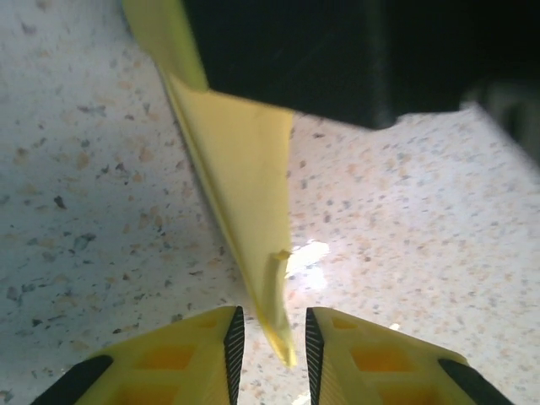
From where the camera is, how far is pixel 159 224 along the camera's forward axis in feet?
0.322

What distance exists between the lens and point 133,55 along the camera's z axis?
3.56 inches

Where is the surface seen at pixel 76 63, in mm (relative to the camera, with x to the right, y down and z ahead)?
(-51, -36, 85)

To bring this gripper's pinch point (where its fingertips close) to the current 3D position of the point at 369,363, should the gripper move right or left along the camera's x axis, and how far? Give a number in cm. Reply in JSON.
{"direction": "right", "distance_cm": 2.0}

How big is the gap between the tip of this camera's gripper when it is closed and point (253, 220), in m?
0.034

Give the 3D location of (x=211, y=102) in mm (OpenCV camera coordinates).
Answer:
(-18, -30, 99)

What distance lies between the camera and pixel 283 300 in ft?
0.390

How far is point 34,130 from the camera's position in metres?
0.083

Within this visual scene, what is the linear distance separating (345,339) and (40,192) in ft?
0.274

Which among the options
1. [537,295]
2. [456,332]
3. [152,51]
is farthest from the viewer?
[537,295]

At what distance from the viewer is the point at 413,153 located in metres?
0.139

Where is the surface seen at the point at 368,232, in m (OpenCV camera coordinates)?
(0.040, 0.012, 0.133)

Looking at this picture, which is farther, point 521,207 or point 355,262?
point 521,207

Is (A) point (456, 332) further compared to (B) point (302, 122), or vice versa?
(A) point (456, 332)

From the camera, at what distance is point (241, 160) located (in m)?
0.107

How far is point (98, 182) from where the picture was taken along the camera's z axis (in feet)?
0.296

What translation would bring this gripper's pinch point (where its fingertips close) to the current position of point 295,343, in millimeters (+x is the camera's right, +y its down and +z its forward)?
(8, 19, 31)

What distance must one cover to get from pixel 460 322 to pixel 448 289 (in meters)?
0.022

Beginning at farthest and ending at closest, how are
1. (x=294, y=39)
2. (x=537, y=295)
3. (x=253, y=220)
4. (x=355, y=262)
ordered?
(x=537, y=295) > (x=355, y=262) > (x=253, y=220) > (x=294, y=39)

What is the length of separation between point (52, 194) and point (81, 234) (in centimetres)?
1.3

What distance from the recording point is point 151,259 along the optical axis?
0.098 meters

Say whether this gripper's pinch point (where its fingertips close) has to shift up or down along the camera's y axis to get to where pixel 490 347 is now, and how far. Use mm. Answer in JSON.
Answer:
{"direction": "down", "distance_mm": 46}

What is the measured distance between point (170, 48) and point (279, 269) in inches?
3.13

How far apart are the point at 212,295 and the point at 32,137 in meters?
0.068

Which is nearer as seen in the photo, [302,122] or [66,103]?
[66,103]

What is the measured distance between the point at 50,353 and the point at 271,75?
0.307 feet

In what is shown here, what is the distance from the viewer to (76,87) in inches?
3.37
